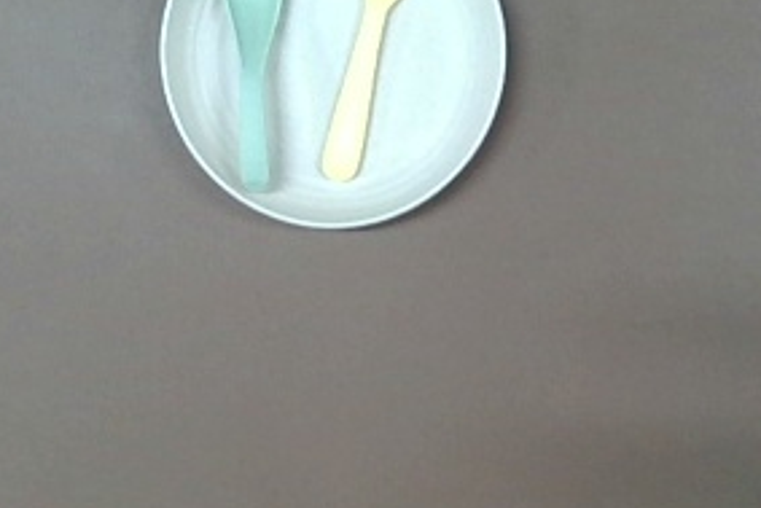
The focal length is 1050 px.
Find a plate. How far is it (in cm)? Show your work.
Location: (453, 47)
Edge pixels: (159, 52), (506, 52)
Apparent span = 506 - 159 = 347 px
True span: about 20.3 cm
Distance = focal length * true span / apparent span = 1050 * 20.3 / 347 = 61.4 cm
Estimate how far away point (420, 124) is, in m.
0.620
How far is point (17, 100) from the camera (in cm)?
63.4
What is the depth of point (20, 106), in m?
0.634
